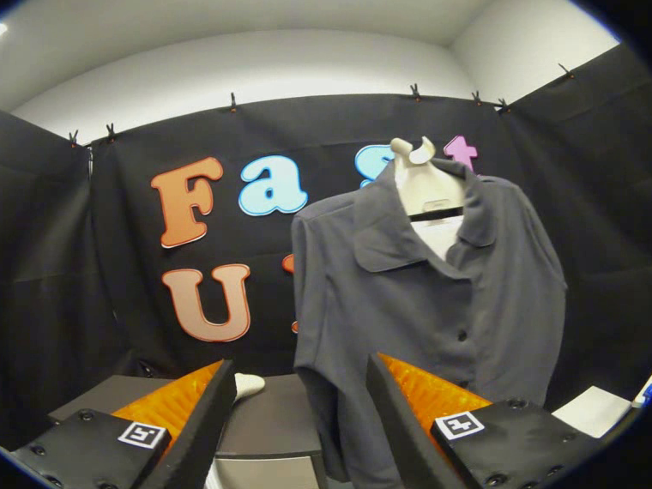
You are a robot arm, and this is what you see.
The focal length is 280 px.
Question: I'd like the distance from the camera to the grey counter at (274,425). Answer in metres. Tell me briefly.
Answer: The camera sees the grey counter at (274,425) at a depth of 0.400 m.

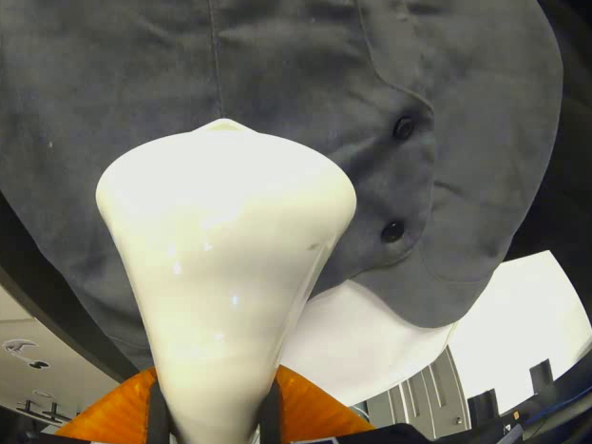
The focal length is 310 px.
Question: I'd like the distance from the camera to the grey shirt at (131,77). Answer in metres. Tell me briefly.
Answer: The camera sees the grey shirt at (131,77) at a depth of 0.122 m.

